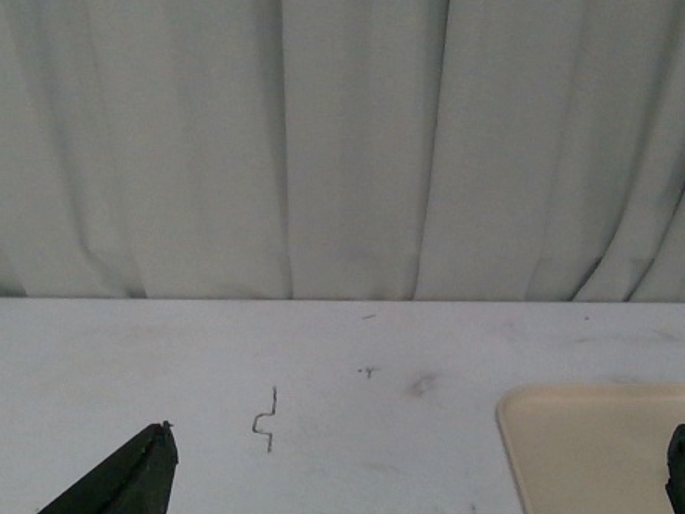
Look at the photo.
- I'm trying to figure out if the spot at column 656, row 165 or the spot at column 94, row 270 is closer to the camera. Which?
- the spot at column 656, row 165
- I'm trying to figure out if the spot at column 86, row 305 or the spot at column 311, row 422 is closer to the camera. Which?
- the spot at column 311, row 422
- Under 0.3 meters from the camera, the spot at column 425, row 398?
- no
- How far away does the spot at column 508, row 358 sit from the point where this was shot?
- around 0.525 meters
